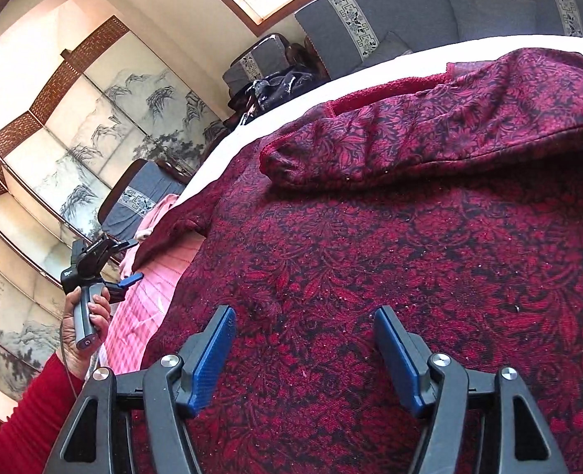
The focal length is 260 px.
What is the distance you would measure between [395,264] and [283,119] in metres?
0.423

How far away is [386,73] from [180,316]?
1.459ft

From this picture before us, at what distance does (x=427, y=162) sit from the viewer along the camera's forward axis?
14.6 centimetres

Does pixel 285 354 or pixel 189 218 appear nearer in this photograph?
pixel 285 354

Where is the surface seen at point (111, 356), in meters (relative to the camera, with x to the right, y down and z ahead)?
(-0.368, 0.234, 0.377)

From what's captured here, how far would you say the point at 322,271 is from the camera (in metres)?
0.161

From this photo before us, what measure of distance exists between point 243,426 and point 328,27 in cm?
141.4

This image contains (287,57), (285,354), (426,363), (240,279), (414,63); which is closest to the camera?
(426,363)

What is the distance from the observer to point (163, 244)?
421 mm

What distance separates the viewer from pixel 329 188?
0.209 metres

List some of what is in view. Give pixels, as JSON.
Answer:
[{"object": "painted folding screen", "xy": [78, 149]}]

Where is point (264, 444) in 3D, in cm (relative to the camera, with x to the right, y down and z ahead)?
(-1.5, 10.5, 9.7)

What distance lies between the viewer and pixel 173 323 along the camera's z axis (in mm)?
241

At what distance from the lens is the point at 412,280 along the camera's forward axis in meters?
0.121

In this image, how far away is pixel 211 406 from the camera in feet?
0.447

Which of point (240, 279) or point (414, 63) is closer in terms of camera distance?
point (240, 279)

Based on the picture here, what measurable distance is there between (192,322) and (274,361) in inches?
4.53

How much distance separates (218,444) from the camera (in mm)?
110
